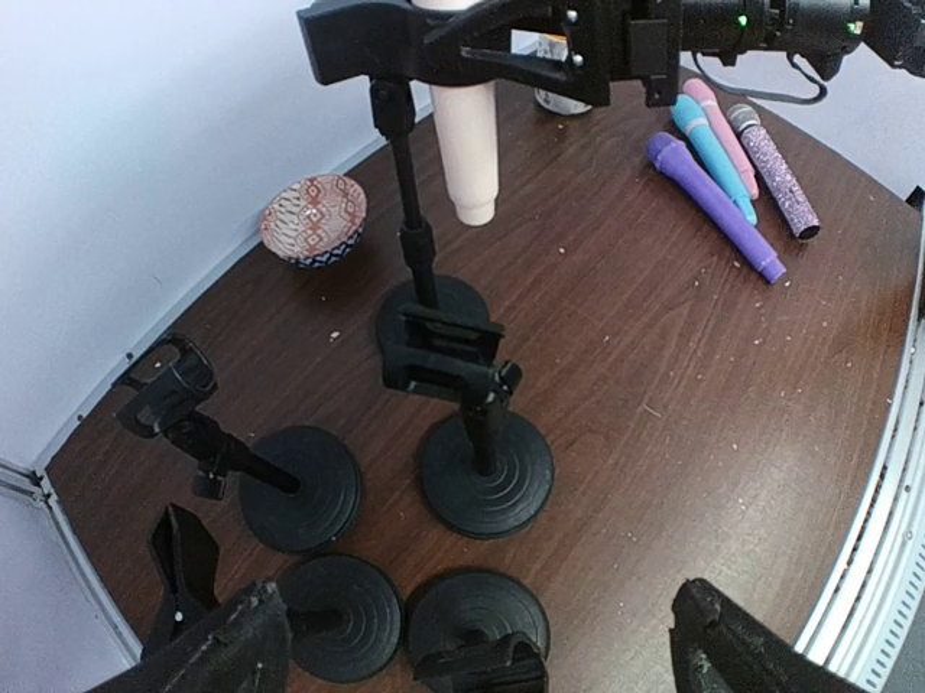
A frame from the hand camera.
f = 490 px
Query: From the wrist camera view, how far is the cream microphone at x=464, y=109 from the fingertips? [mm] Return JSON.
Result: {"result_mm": 217}
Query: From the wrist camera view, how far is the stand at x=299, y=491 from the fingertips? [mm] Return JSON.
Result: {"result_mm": 329}
